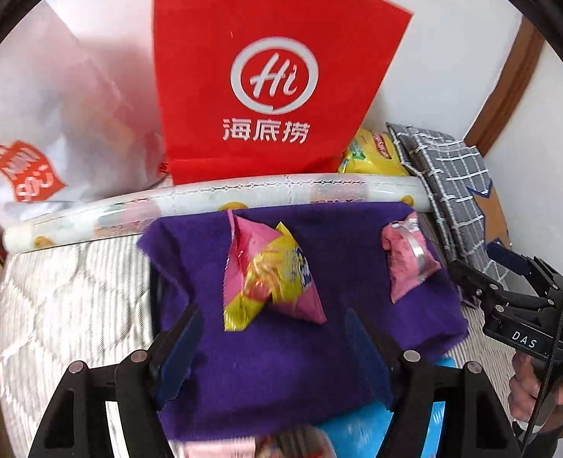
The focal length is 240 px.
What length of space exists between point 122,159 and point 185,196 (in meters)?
0.093

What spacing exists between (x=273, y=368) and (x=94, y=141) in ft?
0.923

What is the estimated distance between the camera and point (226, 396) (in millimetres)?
163

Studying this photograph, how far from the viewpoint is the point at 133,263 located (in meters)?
0.222

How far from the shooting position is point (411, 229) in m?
0.252

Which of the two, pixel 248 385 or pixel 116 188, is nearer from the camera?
pixel 248 385

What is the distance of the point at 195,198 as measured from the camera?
22.7 cm

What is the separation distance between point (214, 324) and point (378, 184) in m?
0.263

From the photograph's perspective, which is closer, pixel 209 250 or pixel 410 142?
pixel 209 250

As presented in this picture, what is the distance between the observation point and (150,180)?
270 millimetres

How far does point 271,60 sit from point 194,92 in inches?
3.04

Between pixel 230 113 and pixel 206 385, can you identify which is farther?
pixel 230 113

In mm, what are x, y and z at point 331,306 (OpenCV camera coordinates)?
(53, 80, 234)

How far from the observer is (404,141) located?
35.9 centimetres

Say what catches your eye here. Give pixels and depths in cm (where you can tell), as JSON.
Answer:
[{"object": "purple towel", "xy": [279, 364], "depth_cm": 19.1}, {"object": "white plastic bag", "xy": [47, 132]}]

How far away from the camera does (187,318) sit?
0.304 feet

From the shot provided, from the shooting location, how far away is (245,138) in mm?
249

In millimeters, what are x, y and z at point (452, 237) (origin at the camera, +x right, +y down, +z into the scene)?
(258, 8, 289)
